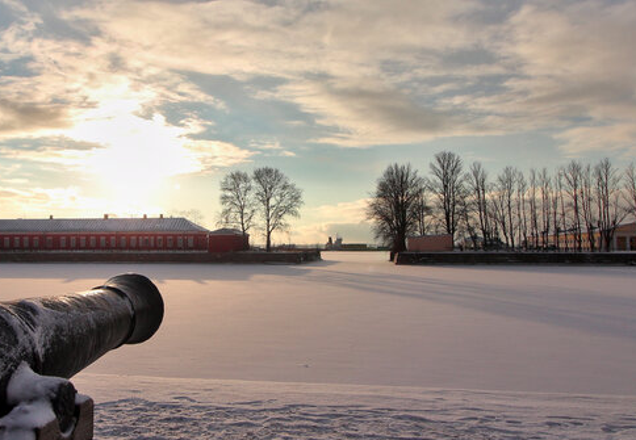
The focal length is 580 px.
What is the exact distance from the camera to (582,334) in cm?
947

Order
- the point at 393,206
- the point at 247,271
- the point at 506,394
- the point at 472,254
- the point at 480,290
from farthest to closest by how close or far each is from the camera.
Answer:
1. the point at 393,206
2. the point at 472,254
3. the point at 247,271
4. the point at 480,290
5. the point at 506,394

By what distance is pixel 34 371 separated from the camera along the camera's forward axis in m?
2.08

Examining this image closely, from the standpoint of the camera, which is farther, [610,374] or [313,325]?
[313,325]

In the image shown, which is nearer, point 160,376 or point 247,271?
point 160,376

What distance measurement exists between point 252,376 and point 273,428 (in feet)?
6.25

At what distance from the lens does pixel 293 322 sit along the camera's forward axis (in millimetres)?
10420

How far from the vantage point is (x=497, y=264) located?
37.3 meters

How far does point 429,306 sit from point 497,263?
84.8 ft

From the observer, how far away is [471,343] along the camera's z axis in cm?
852

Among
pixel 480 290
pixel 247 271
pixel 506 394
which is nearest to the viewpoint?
pixel 506 394

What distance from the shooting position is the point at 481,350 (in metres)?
8.02

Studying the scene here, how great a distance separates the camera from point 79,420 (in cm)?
214

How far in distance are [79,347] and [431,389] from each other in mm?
4072

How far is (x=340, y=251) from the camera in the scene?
252 ft

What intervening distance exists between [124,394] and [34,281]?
1667 centimetres

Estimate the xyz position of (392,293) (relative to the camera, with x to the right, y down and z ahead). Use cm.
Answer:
(199, 211, 1664)

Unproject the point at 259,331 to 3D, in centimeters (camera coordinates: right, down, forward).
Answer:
(-98, 182, 928)

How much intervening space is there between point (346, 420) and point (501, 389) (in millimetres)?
1961

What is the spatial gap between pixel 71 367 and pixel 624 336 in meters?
9.03

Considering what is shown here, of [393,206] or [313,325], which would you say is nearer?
[313,325]

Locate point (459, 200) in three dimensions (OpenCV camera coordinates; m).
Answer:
(13.40, -1.76, 58.83)

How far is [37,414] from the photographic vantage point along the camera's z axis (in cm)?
182
